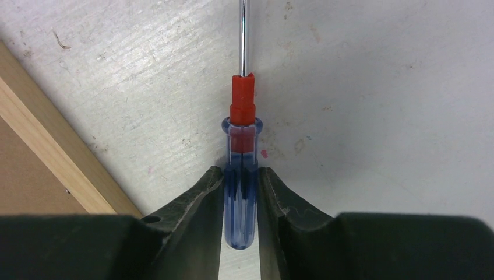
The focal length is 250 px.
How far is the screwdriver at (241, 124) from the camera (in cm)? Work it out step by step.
Physical size: about 2.1 cm
Edges: (221, 124), (262, 124)
Size in the image = 262 - 221 = 41 px
Depth = focal length * physical size / size in the image = 250 * 2.1 / 41 = 12.8 cm
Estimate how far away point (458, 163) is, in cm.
14.6
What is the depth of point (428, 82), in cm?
12.8
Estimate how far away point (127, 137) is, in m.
0.143
